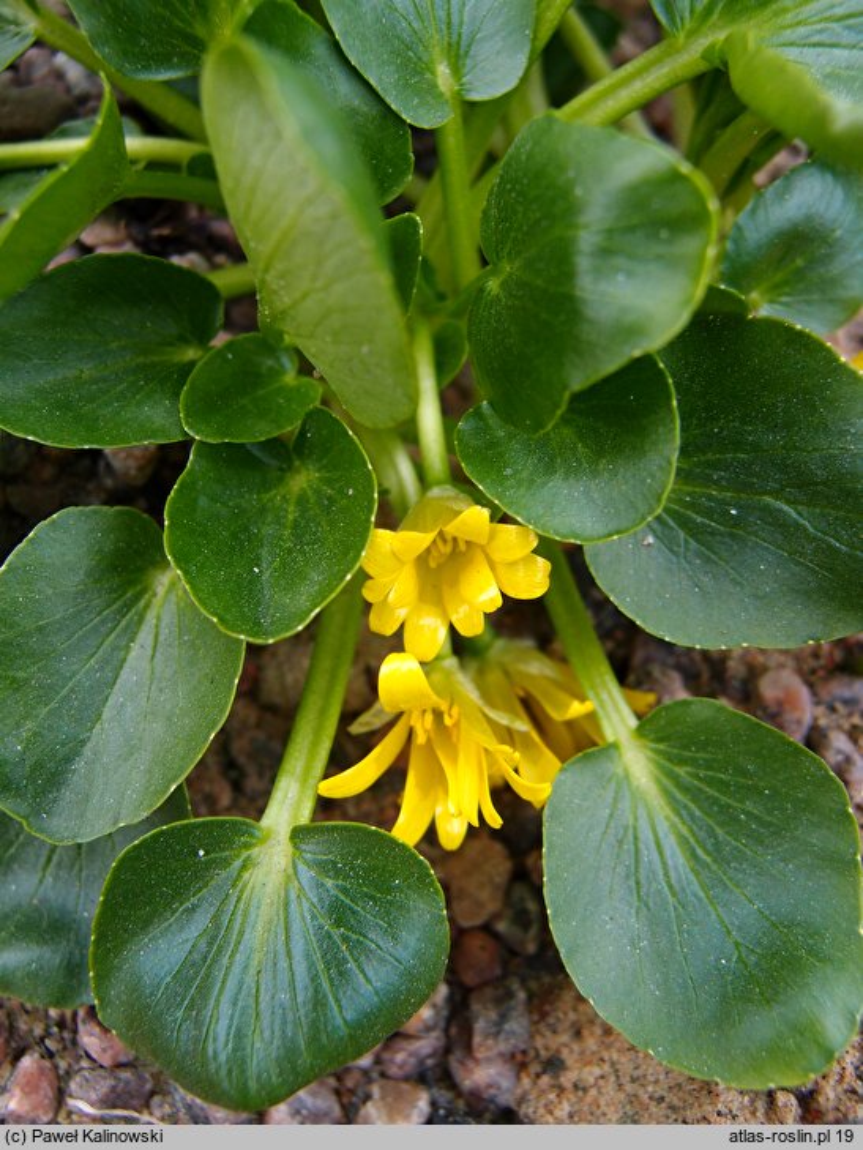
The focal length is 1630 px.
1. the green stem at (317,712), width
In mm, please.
5 mm.
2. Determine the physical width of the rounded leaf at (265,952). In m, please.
0.040 m.
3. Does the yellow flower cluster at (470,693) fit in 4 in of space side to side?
Yes.
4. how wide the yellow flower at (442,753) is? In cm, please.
2.2 cm.
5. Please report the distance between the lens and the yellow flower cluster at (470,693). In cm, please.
18.7 cm.
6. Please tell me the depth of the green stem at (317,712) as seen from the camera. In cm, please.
19.8 cm.
